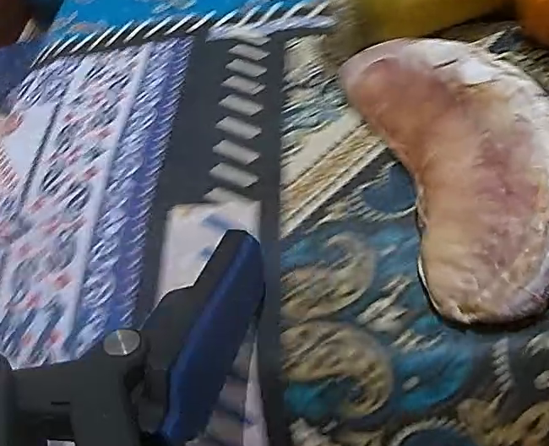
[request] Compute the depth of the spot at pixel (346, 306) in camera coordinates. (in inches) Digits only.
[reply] 4.8
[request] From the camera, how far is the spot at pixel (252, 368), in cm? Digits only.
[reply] 11.9
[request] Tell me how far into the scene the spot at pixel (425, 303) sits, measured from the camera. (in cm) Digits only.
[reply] 11.8
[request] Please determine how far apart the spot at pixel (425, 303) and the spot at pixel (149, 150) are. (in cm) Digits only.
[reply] 10.0
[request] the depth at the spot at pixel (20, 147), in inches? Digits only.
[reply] 7.3
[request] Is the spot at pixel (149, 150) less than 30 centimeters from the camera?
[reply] Yes
